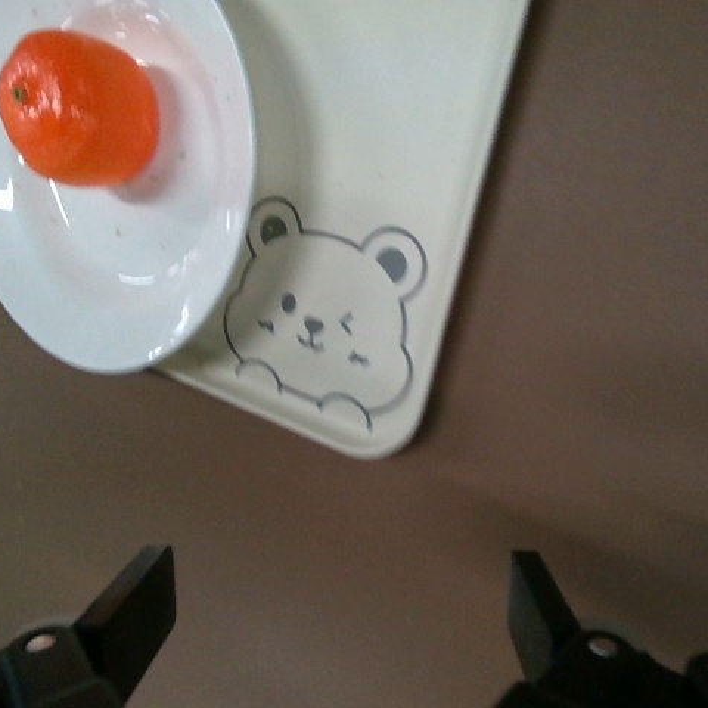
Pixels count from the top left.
Q1. Straight-line distance, gripper fingertips to the tray at (381, 177), in inches? Number only.
A1. 7.0

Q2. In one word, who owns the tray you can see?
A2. Unknown

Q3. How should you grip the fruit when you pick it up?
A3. Close the gripper gently around its sides so that it isn't squashed or bruised.

Q4. The plate at (132, 282), left or right of the fingertips, and how much, in inches?
A4. 5.5 to the left

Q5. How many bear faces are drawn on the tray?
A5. Just one

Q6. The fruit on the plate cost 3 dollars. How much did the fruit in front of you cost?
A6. The fruit cost 3 dollars.

